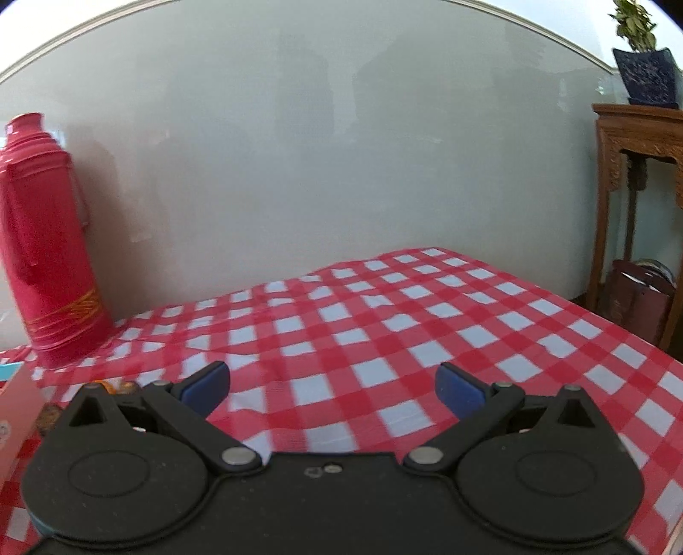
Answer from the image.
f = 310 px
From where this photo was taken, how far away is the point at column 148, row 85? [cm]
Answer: ~35.6 cm
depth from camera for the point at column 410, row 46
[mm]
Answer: ~440 mm
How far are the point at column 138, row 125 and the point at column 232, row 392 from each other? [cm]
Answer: ~42.0 cm
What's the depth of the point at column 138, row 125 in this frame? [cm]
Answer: ~37.4 cm
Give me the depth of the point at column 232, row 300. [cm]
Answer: ~44.9 cm
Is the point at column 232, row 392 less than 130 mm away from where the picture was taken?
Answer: no
